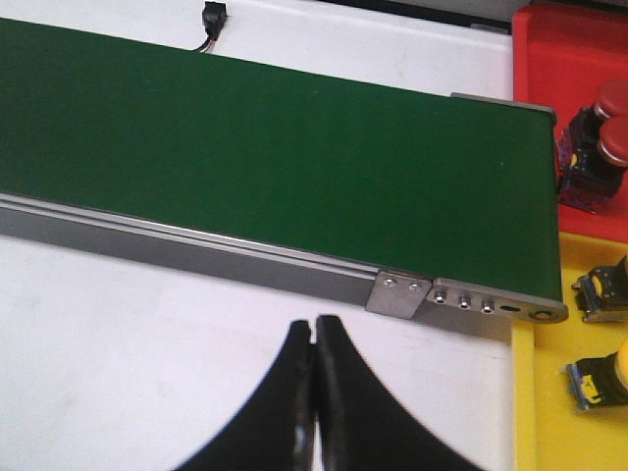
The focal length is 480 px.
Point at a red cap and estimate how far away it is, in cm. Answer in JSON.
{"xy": [613, 131], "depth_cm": 34.2}
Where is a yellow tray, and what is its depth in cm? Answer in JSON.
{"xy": [556, 439], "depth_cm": 31.3}
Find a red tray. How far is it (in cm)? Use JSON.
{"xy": [570, 48], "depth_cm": 48.5}
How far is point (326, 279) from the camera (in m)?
0.318
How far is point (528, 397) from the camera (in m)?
0.298
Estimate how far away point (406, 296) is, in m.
0.313
